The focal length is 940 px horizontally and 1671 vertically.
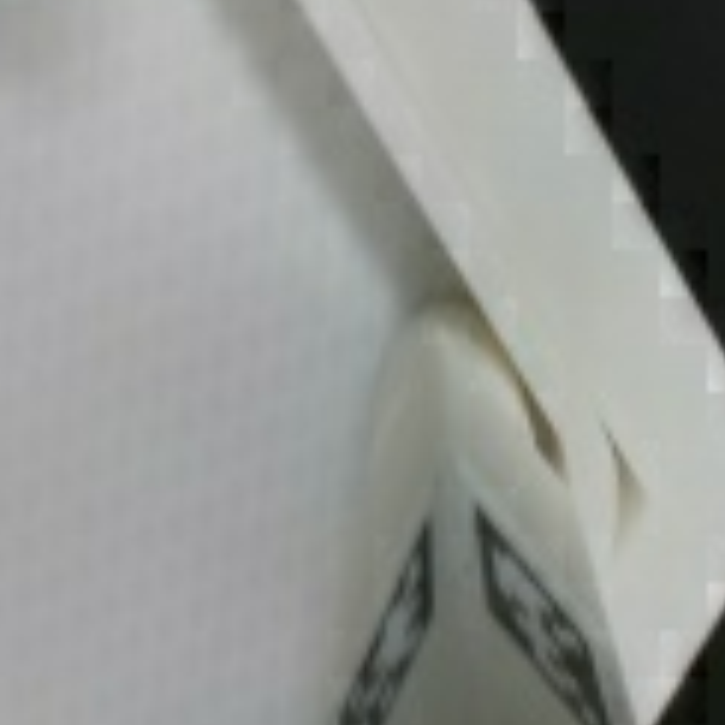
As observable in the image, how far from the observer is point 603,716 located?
0.111 meters

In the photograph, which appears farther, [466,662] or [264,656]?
[264,656]

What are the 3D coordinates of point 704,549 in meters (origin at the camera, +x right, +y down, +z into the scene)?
(0.064, 0.020, 0.171)

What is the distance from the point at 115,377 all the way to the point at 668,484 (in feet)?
0.365

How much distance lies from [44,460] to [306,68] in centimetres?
7.1

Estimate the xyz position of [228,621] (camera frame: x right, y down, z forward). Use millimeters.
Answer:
(-28, 31, 207)

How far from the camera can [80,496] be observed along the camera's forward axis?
0.204m

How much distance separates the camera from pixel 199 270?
195 millimetres

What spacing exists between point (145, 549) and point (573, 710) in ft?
0.399

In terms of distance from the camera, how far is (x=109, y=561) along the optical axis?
0.676ft

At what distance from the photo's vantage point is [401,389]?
173 millimetres

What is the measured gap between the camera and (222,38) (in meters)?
0.187

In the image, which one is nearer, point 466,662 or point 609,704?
point 466,662

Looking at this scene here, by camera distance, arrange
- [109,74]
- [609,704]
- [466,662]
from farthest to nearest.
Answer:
[109,74]
[609,704]
[466,662]

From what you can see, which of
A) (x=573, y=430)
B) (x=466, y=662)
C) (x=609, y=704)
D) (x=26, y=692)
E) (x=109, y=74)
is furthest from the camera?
(x=26, y=692)

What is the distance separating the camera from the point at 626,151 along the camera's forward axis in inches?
7.40

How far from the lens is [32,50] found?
0.190 meters

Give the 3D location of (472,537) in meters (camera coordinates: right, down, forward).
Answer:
(0.014, 0.012, 0.116)

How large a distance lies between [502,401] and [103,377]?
0.274 feet

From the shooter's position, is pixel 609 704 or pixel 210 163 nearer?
pixel 609 704

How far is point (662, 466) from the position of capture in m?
0.169

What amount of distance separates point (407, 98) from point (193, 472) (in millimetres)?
70

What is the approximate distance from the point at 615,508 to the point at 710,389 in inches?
0.84
